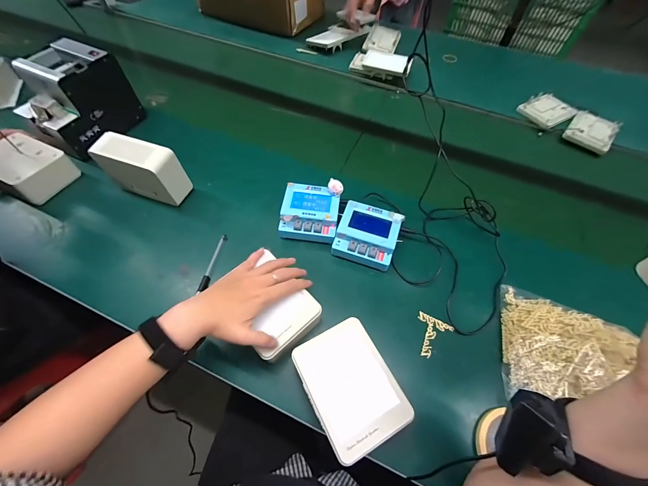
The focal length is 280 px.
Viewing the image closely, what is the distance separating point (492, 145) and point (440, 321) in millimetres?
585

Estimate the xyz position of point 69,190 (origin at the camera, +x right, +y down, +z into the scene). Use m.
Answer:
(-0.516, -0.107, 0.563)

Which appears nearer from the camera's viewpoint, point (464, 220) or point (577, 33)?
point (464, 220)

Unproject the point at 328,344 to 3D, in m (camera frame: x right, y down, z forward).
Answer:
(0.007, 0.133, 0.365)

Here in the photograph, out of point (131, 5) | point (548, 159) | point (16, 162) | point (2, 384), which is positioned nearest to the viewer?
point (16, 162)

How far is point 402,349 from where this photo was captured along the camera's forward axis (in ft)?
1.453

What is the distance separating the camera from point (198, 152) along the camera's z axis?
59.0 cm

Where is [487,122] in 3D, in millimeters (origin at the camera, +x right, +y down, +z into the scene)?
(440, -325, 747)

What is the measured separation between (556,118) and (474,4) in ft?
3.728

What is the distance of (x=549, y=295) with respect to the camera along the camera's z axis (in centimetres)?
57.8

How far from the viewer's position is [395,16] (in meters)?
1.184

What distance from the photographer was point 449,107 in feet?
2.497

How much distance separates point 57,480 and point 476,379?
0.480 m

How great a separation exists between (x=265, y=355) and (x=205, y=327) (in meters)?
0.086

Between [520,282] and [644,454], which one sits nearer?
[644,454]

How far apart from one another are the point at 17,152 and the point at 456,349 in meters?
0.863

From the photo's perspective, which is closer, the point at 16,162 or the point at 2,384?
the point at 16,162

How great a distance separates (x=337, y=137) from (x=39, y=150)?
0.612 m

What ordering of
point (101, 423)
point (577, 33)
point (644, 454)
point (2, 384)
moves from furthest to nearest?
point (577, 33), point (2, 384), point (101, 423), point (644, 454)

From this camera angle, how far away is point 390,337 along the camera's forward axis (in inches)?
17.89

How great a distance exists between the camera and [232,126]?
0.650 m

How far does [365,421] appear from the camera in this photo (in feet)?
1.068

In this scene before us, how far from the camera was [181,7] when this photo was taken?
42.19 inches
